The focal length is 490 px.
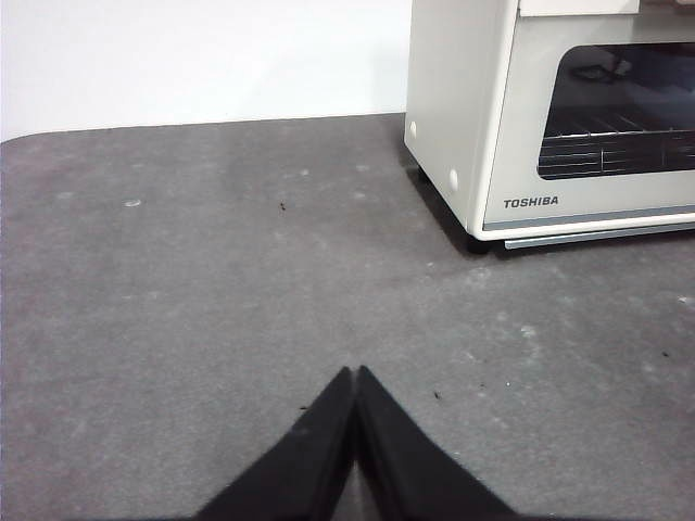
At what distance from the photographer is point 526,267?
380 mm

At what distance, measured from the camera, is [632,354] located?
30.2 centimetres

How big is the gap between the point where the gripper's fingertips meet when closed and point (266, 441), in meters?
0.149

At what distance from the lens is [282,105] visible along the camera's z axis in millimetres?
691

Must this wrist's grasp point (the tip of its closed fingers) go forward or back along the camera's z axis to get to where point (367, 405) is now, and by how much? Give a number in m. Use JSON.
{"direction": "back", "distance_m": 0.025}

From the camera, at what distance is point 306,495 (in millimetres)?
69

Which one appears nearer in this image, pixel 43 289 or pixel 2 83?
pixel 43 289

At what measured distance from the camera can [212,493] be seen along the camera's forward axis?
0.228 meters

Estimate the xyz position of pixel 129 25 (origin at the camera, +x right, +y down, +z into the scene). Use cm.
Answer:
(-27.6, -28.9, 60.6)

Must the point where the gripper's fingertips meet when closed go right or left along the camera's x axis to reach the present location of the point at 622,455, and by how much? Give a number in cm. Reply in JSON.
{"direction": "right", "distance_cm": 13.0}

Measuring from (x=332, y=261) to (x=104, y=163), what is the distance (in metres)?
0.335

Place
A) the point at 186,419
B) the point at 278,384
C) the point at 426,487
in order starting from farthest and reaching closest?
the point at 278,384, the point at 186,419, the point at 426,487

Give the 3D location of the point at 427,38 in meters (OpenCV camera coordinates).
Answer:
(0.060, -0.187, 0.415)

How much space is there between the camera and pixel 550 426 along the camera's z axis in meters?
0.259

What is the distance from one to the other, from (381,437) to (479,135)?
282 millimetres

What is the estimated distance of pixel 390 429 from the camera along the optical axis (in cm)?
8.9

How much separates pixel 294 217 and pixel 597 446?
0.301 m

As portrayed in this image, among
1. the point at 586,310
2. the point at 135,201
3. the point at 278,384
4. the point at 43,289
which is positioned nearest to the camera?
the point at 278,384

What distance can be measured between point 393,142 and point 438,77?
21.7cm

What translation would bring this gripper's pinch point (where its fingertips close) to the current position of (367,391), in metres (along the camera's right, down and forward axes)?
(0.002, -0.002, -0.017)

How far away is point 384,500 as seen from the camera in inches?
3.30

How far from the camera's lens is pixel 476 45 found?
1.053 feet

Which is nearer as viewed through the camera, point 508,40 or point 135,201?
point 508,40

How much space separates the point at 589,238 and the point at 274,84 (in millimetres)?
467

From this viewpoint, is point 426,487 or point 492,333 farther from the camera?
point 492,333

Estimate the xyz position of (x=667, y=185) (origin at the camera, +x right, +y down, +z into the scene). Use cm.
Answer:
(23.2, -5.7, 36.9)

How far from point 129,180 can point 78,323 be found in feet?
0.779
